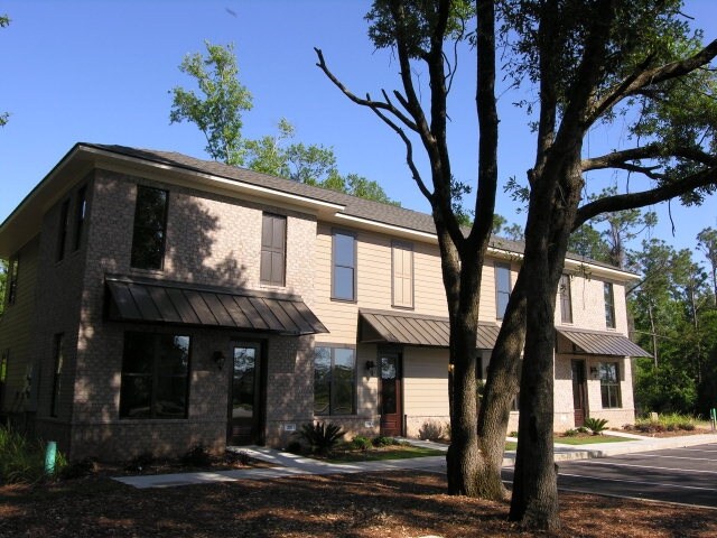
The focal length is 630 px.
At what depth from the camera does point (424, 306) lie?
21016 mm

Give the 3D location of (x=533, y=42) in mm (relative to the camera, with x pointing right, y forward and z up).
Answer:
(2577, 9289, 3334)

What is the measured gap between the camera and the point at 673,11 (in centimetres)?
854

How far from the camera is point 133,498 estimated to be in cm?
943

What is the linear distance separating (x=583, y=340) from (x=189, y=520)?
20.7m

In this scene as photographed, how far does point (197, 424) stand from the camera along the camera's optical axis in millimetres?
14695

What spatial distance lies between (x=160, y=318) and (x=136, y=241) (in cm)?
235

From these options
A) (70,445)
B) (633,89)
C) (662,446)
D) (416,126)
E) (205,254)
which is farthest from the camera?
(662,446)

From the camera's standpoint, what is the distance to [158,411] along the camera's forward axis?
1429cm

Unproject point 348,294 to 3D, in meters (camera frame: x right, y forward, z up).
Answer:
(-0.29, 19.05, -0.76)

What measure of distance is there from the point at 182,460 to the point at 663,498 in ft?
30.5

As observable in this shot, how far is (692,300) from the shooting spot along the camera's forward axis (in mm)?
62656

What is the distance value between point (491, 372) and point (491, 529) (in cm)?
293

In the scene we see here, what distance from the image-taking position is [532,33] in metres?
9.13

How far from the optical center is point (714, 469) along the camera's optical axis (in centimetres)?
1546

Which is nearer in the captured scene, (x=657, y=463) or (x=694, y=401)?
(x=657, y=463)

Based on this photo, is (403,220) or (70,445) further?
(403,220)

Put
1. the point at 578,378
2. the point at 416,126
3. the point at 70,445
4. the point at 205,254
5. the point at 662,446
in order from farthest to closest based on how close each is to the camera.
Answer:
the point at 578,378, the point at 662,446, the point at 205,254, the point at 70,445, the point at 416,126

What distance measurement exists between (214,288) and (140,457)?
4434 mm

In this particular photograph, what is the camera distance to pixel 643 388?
1598 inches

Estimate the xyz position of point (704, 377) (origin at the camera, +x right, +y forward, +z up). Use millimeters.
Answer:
(20266, 37062, -6339)

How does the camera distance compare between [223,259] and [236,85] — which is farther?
[236,85]

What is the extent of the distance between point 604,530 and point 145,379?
33.3 ft
